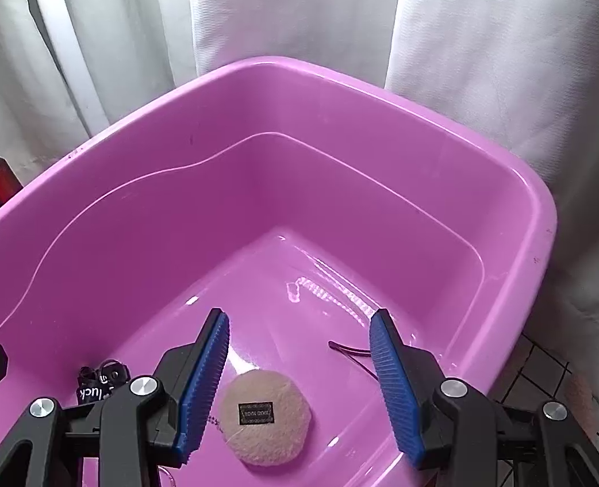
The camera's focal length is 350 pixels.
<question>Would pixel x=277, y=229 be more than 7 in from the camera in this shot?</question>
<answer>yep</answer>
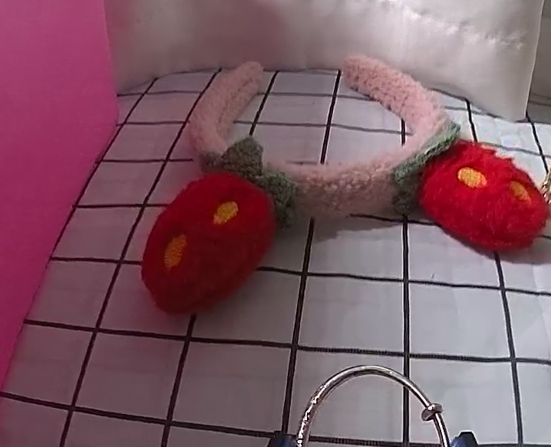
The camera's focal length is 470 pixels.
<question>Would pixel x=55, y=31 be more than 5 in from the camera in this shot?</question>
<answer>yep</answer>
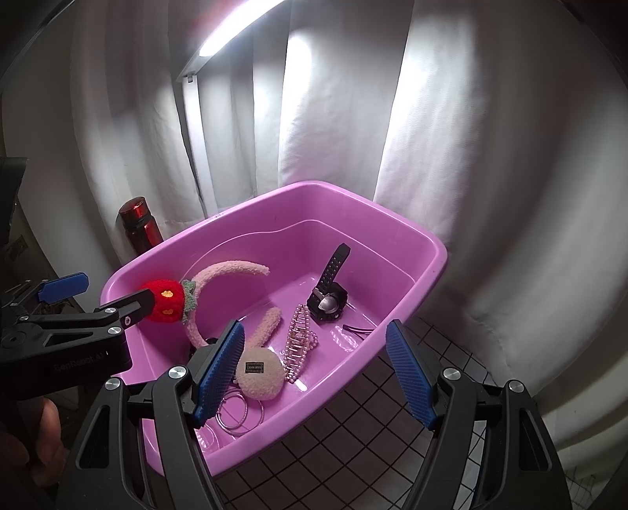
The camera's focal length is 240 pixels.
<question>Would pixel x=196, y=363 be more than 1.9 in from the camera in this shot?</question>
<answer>yep</answer>
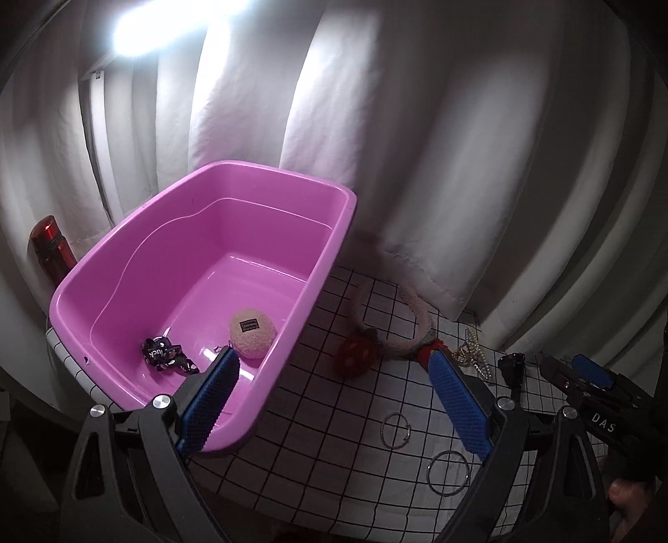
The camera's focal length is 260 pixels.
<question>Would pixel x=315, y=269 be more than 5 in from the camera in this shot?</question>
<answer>yep</answer>
